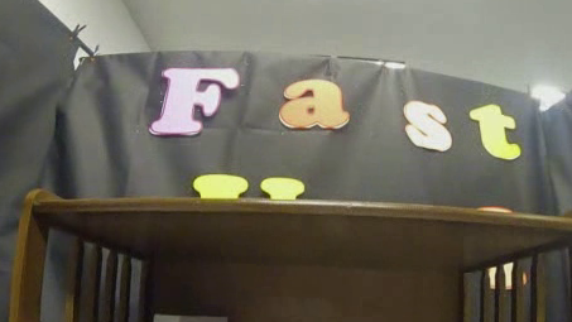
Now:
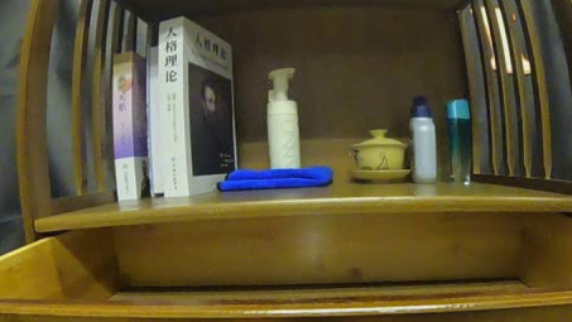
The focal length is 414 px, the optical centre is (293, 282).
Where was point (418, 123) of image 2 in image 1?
out of view
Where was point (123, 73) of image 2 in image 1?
out of view
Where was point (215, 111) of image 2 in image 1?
out of view
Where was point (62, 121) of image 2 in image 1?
[53, 314]
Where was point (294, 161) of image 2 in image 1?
out of view
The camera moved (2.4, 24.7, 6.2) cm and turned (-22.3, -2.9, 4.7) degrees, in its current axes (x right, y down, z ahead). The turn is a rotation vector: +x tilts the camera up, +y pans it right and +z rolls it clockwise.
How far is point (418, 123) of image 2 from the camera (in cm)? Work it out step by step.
Same point in image 1: out of view, so can't triangulate
Depth ≈ 50.8 cm
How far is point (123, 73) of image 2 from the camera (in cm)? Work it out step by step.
Same point in image 1: out of view, so can't triangulate
Depth ≈ 45.1 cm
